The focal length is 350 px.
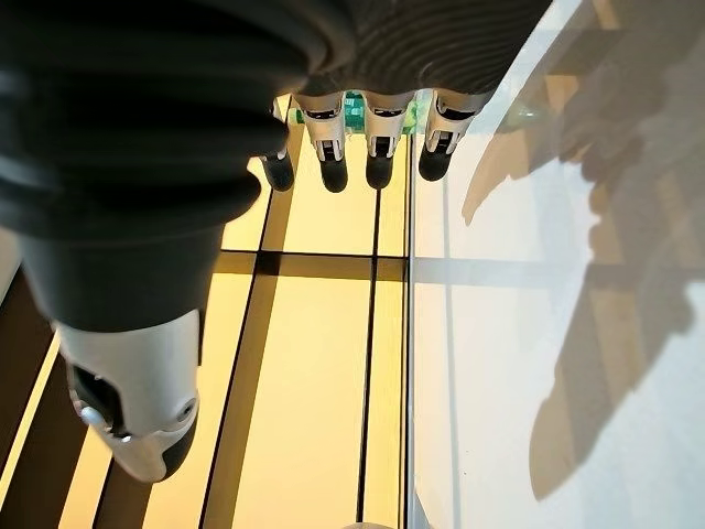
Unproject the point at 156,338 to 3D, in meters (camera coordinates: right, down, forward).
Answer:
(-0.033, 0.010, 0.063)

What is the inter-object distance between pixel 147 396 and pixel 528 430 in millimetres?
177

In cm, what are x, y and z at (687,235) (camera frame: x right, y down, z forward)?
(10.6, -1.4, 10.4)

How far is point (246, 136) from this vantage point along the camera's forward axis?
5.6 cm

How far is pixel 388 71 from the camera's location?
85 millimetres

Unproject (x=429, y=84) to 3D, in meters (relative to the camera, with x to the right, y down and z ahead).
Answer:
(0.024, -0.051, 0.089)

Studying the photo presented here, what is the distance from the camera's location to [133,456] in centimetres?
7.9

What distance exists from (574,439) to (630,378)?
0.04 m

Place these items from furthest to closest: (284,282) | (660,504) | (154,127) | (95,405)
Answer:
1. (284,282)
2. (660,504)
3. (95,405)
4. (154,127)

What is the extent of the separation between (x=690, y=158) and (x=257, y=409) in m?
0.63

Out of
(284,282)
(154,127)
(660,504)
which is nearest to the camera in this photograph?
(154,127)

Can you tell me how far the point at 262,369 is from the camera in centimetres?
64.4

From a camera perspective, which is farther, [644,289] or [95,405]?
[644,289]

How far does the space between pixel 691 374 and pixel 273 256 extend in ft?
2.18

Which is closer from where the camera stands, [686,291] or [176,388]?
[176,388]

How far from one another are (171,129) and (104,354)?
4.1cm

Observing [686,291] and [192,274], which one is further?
[686,291]

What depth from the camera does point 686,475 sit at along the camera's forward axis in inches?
3.52

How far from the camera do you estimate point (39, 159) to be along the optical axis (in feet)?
0.14

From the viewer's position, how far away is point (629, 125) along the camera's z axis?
0.14m

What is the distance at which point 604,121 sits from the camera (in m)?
0.15

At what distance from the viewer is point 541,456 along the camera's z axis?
0.529 ft

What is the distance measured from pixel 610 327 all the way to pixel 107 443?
163 millimetres
